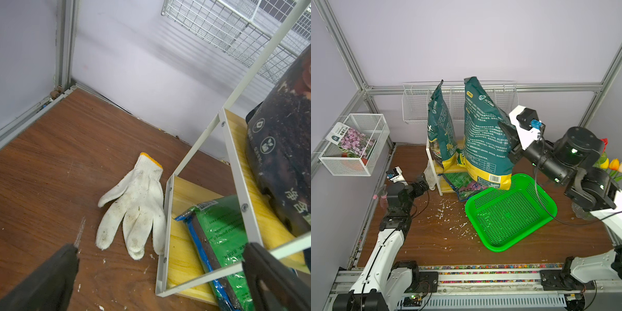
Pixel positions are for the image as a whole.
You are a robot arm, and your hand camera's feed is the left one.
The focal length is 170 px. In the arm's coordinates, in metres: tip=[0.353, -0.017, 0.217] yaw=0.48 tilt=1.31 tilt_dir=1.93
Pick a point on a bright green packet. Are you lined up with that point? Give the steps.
Bright green packet: at (218, 236)
Going straight down, the gripper lands at: (91, 309)
Offset right in the image: about 0.147 m
Offset up in the image: about 0.074 m
Image right, in the arm's axes = (cos(yaw), sin(yaw)) = (cos(0.48), sin(0.48)) = (0.887, 0.462)
Image up, in the arm's axes = (-sin(yaw), cos(yaw)) = (-0.462, 0.887)
Move = offset right * image right + offset up * image up = 0.147 * (0.887, 0.462) + 0.074 * (-0.462, 0.887) = (0.096, 0.134) m
Goal = tip + move = (0.353, -0.017) + (0.096, 0.134) = (0.449, 0.117) m
Distance to move = sqrt(0.096^2 + 0.134^2) = 0.165 m
Lined up (within 0.02 m)? 0.165 >= 0.02, so no
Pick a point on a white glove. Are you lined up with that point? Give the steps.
White glove: at (136, 204)
Going straight down, the gripper lands at: (91, 309)
Offset right in the image: about 0.039 m
Offset up in the image: about 0.138 m
Image right, in the arm's axes = (cos(yaw), sin(yaw)) = (cos(0.48), sin(0.48)) = (0.887, 0.462)
Image up, in the arm's axes = (-sin(yaw), cos(yaw)) = (-0.462, 0.887)
Move = offset right * image right + offset up * image up = 0.039 * (0.887, 0.462) + 0.138 * (-0.462, 0.887) = (-0.029, 0.140) m
Goal = tip + move = (0.353, -0.017) + (-0.029, 0.140) = (0.324, 0.123) m
Distance to move = sqrt((-0.029)^2 + 0.140^2) = 0.143 m
Lined up (within 0.02 m)? 0.143 >= 0.02, so no
